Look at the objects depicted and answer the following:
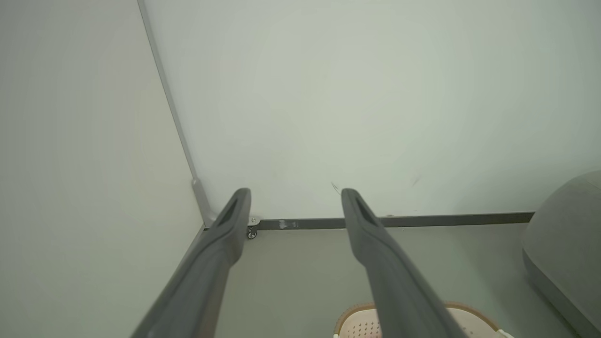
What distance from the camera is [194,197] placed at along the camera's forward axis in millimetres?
798

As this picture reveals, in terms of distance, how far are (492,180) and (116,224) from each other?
1.085 meters

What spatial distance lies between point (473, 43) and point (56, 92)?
3.087 ft

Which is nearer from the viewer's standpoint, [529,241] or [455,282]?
[529,241]

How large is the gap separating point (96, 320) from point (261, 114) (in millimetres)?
626

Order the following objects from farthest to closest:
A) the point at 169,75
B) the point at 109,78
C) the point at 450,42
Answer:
1. the point at 169,75
2. the point at 450,42
3. the point at 109,78

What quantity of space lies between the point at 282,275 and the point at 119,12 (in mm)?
832

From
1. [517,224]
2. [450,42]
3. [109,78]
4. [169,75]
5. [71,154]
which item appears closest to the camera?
[71,154]

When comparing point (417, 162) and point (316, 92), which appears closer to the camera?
point (316, 92)

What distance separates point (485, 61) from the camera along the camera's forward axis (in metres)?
0.585

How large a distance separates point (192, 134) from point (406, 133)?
0.689m

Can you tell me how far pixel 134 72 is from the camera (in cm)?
57.6

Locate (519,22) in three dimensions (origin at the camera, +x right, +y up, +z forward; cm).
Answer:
(55.9, 40.1, 53.6)

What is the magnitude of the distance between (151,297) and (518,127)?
1.137 metres

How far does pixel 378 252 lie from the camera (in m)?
0.069

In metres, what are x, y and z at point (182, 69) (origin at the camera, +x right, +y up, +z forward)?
(-0.356, 0.331, 0.669)

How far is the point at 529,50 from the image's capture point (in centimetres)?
55.9

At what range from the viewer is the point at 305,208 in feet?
2.772

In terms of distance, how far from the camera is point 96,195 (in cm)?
45.1

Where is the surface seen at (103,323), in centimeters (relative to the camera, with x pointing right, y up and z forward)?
(-39.9, -29.2, 43.2)

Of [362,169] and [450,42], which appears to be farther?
[362,169]

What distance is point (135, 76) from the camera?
57.7 cm

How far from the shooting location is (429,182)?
0.757 meters
